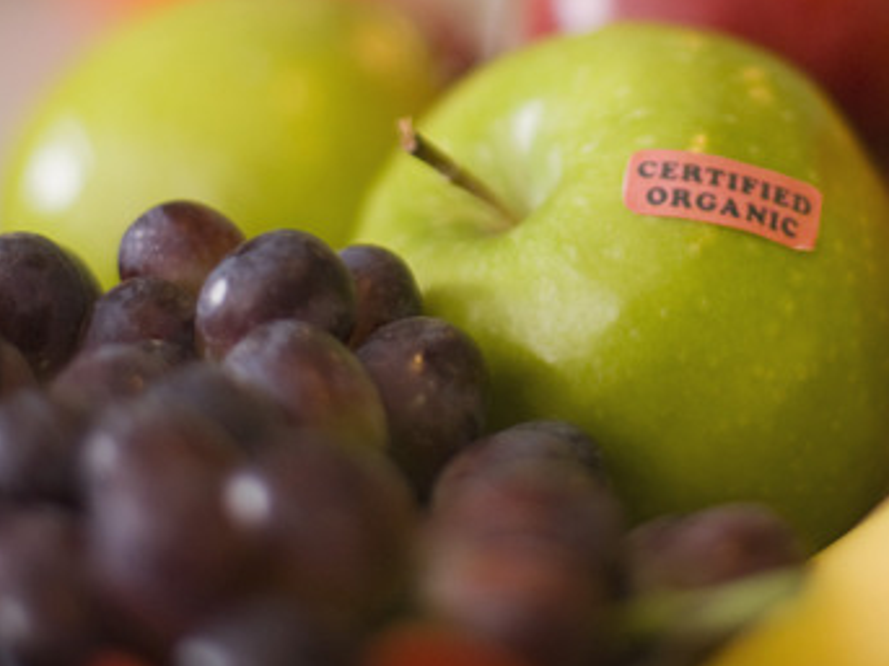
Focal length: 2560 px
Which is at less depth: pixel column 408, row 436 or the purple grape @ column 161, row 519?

the purple grape @ column 161, row 519

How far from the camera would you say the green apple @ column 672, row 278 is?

13.9 in

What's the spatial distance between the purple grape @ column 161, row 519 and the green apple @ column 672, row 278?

4.0 in

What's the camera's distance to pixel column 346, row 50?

18.0 in

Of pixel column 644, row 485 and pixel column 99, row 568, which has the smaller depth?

pixel column 99, row 568

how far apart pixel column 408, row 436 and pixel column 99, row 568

2.1 in

